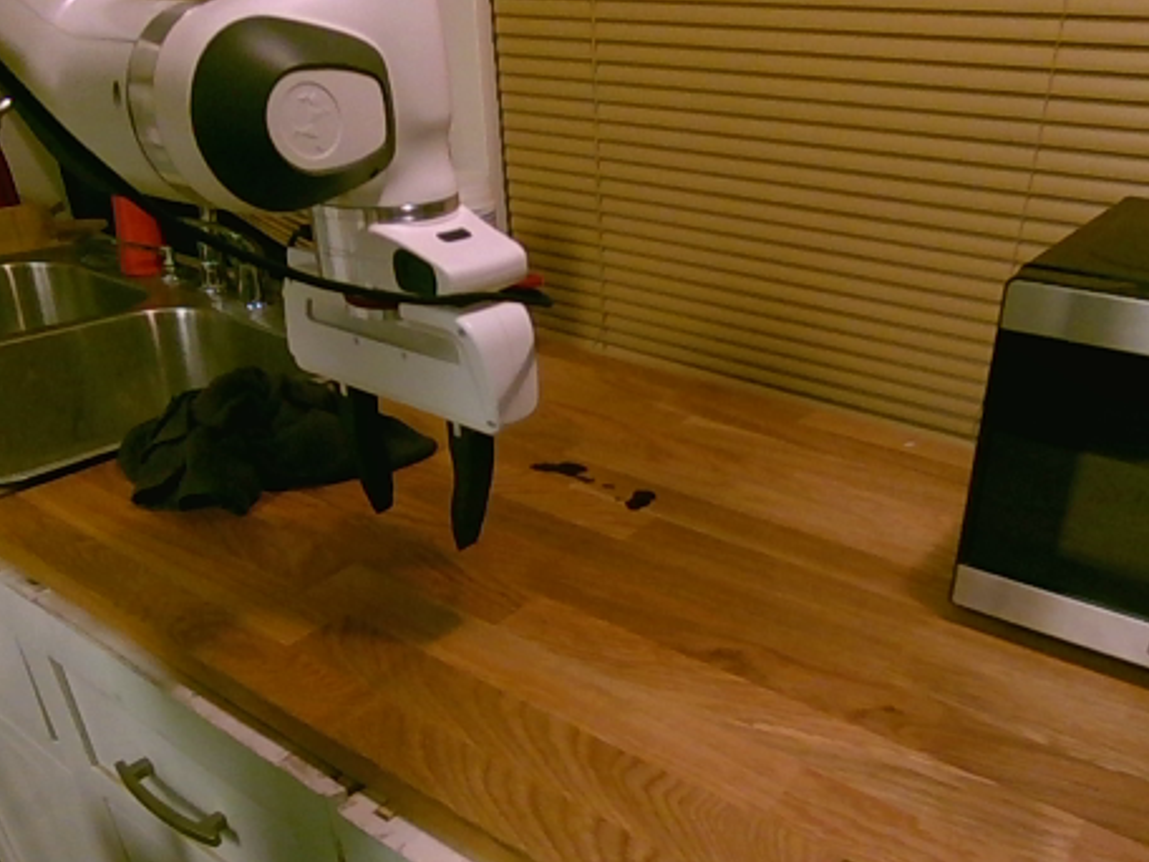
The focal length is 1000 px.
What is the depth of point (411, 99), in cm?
52.8
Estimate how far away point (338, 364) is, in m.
0.648
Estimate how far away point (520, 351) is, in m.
0.573
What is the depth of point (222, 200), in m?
0.488
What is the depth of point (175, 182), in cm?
48.7
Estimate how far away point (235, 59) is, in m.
0.438
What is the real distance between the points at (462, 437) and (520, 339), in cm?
7.7
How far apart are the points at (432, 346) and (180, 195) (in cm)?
15.0
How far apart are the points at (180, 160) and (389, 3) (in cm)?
13.4
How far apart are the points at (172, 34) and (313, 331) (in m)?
0.222
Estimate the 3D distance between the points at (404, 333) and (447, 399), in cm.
4.8
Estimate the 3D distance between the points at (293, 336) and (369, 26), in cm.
22.7
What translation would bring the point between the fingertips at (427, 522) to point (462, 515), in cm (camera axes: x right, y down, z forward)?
3.3, -0.3, -4.7
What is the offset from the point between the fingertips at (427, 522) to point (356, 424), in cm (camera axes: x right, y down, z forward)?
-4.4, -6.6, -1.5
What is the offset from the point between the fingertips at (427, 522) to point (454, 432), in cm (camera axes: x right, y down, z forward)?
3.4, -5.3, -7.7
